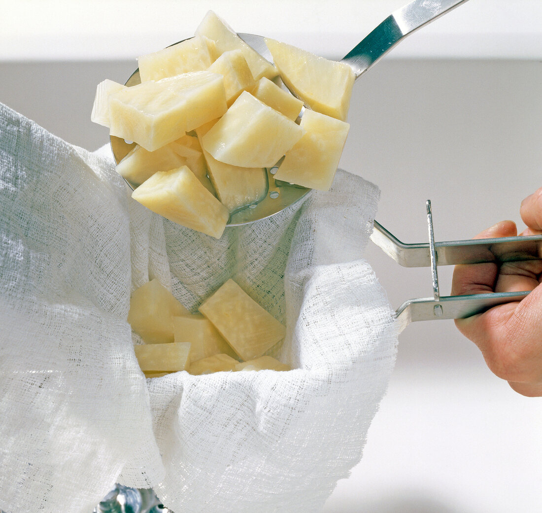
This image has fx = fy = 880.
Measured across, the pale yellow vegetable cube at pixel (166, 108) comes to 2.5 cm.
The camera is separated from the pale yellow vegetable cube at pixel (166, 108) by 36.0 cm.
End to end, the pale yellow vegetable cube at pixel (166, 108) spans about 5.0 cm.
